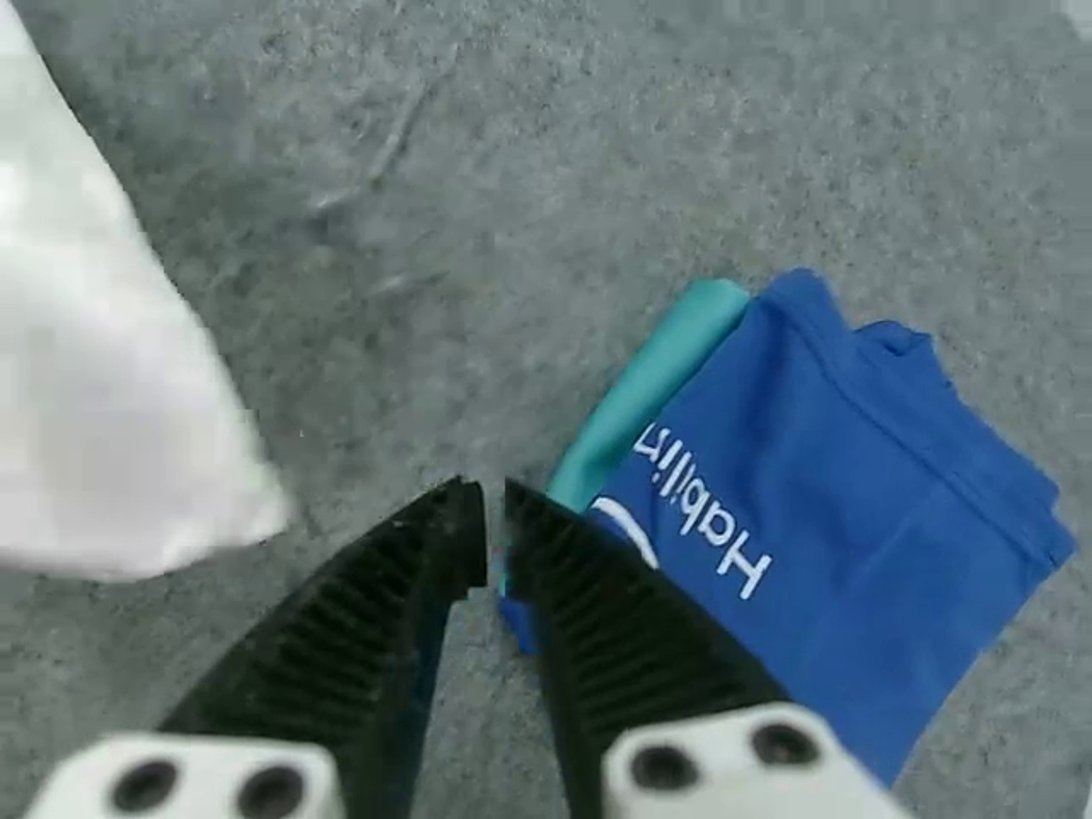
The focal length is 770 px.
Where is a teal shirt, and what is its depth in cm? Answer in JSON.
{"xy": [657, 400], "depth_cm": 27.9}
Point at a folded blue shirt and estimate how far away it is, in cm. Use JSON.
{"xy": [818, 512], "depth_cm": 29.2}
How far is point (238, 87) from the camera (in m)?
0.237
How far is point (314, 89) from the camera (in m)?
0.246
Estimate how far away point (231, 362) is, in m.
0.237
